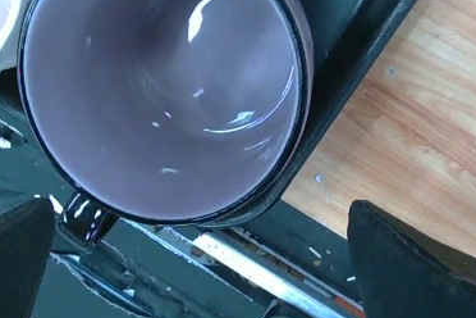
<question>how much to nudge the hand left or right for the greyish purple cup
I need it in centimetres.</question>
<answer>left: 1.7 centimeters</answer>
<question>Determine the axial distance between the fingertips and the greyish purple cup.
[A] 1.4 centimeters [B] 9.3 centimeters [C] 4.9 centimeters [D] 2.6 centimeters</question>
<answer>B</answer>
